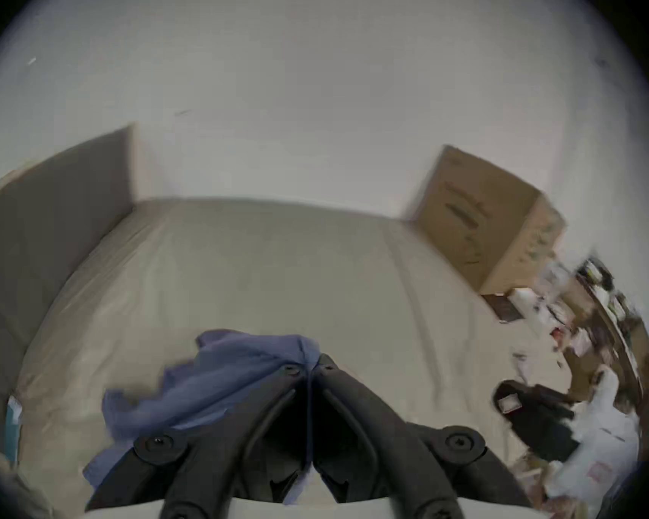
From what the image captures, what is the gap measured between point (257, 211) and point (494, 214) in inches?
38.57

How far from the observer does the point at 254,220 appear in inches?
30.04

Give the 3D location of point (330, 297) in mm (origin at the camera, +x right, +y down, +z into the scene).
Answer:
(17, 97, 547)

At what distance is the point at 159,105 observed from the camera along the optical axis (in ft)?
1.82

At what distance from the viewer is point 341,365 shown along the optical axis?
0.40m

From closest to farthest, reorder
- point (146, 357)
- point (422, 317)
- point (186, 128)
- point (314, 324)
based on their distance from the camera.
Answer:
point (146, 357) → point (314, 324) → point (422, 317) → point (186, 128)

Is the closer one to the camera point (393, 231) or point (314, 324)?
point (314, 324)

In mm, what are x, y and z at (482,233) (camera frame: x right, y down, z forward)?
(674, -116, 765)

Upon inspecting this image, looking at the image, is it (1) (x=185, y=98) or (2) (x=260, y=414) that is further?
(1) (x=185, y=98)

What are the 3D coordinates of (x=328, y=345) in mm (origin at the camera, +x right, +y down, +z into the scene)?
(10, 180, 432)

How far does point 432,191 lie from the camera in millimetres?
1084

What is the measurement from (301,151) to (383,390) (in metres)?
0.90

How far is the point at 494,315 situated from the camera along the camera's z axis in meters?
0.67

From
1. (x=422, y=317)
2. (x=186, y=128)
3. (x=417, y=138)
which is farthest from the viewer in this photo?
(x=417, y=138)

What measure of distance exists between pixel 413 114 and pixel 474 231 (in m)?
0.60

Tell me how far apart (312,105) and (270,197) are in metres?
0.45

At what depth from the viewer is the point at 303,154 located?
86.0cm

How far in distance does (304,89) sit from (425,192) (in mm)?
810

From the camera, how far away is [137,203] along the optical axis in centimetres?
70.8

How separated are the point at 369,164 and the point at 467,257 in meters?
0.61

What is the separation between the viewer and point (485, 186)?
0.74 metres

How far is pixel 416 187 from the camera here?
1.07 metres

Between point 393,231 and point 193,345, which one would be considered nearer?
point 193,345
